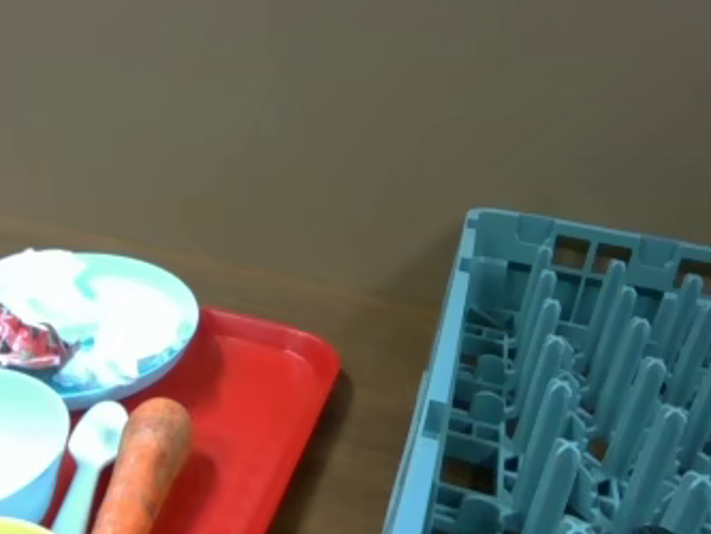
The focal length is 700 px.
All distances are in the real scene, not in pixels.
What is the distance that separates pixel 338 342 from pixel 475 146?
19.4cm

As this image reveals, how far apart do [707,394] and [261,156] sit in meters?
0.391

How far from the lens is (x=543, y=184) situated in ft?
1.895

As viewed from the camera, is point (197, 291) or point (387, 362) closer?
point (387, 362)

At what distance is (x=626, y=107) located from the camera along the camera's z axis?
0.545 meters

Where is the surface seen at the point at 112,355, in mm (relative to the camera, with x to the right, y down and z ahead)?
(-157, 57, 431)

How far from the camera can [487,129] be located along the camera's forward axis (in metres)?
0.571

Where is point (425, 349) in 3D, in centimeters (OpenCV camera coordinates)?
(5.5, 6.6, 55.6)

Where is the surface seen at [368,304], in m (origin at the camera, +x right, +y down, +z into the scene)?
(0.010, 0.034, 0.618)

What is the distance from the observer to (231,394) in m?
0.452

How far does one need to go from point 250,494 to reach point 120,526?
0.084m

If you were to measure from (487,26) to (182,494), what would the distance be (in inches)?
15.86

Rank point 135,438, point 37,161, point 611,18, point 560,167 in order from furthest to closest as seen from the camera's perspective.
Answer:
1. point 37,161
2. point 560,167
3. point 611,18
4. point 135,438

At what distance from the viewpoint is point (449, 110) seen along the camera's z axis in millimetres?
572

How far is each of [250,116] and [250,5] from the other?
90mm

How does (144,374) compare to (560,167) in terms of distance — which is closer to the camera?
(144,374)

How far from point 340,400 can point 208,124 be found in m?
0.290

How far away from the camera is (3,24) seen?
24.64 inches

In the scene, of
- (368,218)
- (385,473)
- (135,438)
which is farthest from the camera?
(368,218)

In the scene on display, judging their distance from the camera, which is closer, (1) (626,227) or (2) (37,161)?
(1) (626,227)

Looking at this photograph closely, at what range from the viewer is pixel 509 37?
543 mm

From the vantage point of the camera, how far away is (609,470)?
1.339 ft

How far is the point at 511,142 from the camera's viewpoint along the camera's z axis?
0.571 meters
